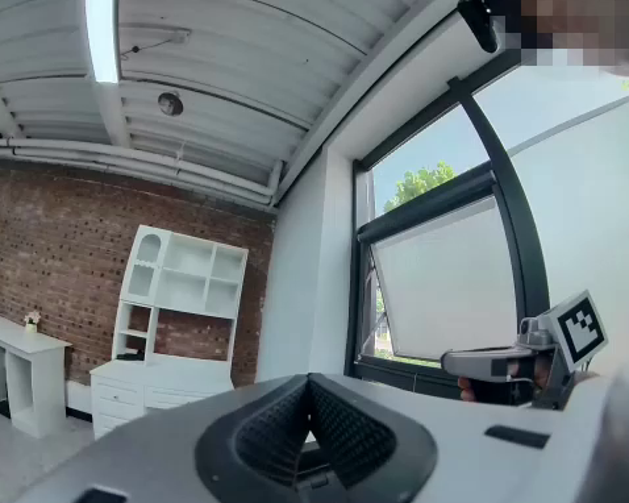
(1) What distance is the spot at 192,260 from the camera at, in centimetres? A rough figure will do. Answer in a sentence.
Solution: The range from the camera to the spot at 192,260 is 170 cm.
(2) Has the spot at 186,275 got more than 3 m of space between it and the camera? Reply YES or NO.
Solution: NO
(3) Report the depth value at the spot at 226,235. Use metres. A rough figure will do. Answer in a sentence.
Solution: The spot at 226,235 is at a depth of 2.01 m.
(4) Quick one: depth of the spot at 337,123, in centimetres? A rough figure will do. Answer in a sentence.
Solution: The spot at 337,123 lies at roughly 134 cm from the camera.
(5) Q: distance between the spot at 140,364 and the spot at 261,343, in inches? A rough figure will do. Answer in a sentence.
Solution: The estimated distance from the spot at 261,343 to the spot at 140,364 is 44 in.
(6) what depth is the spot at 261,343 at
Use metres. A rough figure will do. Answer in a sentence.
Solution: The camera is separated from the spot at 261,343 by 1.81 m.
